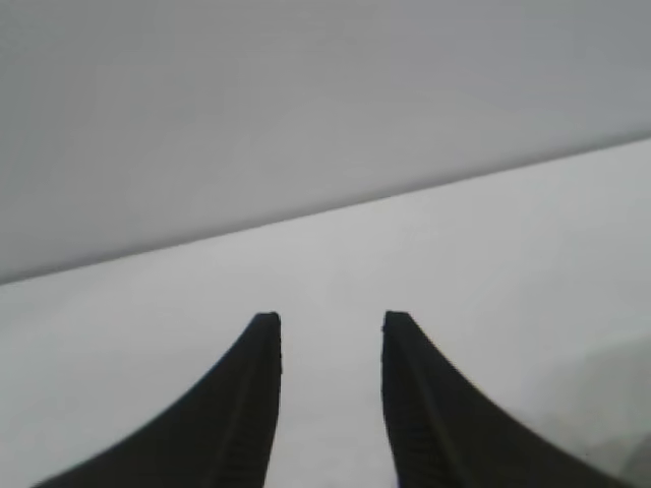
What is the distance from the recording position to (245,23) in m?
0.307

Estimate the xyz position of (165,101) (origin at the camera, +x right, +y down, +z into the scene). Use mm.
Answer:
(-104, -81, 329)

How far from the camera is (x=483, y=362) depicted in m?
0.342

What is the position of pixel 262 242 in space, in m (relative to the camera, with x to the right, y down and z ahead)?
(-0.055, 0.009, 0.415)

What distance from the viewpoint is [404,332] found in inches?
4.26

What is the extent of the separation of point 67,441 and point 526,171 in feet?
1.314

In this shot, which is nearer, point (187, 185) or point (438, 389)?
point (438, 389)

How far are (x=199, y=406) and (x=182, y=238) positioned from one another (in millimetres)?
355

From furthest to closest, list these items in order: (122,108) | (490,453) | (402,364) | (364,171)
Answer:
(364,171) → (122,108) → (402,364) → (490,453)

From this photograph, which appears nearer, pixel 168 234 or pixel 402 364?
pixel 402 364

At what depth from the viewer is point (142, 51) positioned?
0.980 feet

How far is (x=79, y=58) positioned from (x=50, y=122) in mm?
49

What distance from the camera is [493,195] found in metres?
0.444

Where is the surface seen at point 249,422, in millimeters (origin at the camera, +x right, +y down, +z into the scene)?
(-13, 30, 82)

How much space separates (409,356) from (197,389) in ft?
0.126

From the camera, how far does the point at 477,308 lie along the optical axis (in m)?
0.370

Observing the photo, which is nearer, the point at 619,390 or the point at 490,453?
the point at 490,453

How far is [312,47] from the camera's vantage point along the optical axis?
332 millimetres

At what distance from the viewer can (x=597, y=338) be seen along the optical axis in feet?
1.152

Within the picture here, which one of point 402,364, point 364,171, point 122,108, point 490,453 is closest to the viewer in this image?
point 490,453

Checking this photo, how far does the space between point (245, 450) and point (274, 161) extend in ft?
1.069

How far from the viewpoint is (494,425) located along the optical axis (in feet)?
0.253

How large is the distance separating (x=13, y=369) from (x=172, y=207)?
0.148 meters
